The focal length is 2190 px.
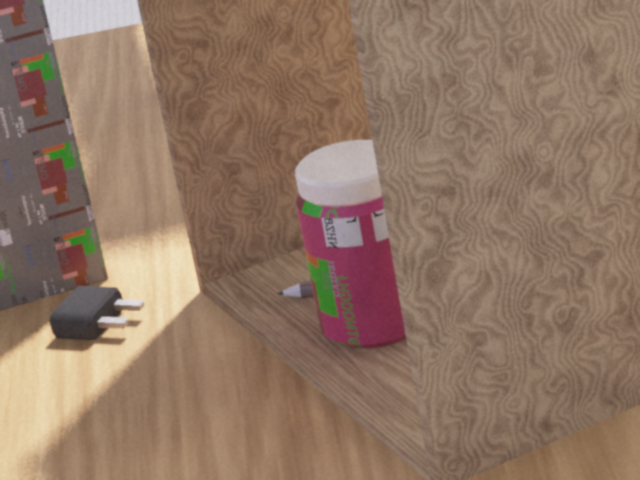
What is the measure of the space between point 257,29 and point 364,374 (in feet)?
0.761

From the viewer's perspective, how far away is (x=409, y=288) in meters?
1.065

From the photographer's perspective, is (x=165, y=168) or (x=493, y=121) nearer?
(x=493, y=121)

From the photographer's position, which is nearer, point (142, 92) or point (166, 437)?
point (166, 437)

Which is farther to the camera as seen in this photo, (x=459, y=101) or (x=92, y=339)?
(x=92, y=339)

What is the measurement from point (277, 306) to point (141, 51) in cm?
52.0

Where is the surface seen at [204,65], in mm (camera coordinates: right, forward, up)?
(-69, 1309, 104)

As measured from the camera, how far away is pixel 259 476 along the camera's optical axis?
1.156 metres

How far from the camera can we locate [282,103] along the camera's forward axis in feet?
4.401

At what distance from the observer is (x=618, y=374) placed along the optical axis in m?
1.143

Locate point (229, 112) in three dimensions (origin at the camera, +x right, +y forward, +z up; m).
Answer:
(-0.055, 1.327, 0.077)

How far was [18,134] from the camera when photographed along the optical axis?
1349mm

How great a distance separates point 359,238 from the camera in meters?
1.210

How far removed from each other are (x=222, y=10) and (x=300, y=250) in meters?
0.168

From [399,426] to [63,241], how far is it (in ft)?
1.039

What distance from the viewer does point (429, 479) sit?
1121 mm

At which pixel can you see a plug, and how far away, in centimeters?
(91, 312), 132.4 centimeters

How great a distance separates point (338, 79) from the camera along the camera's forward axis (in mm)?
1354
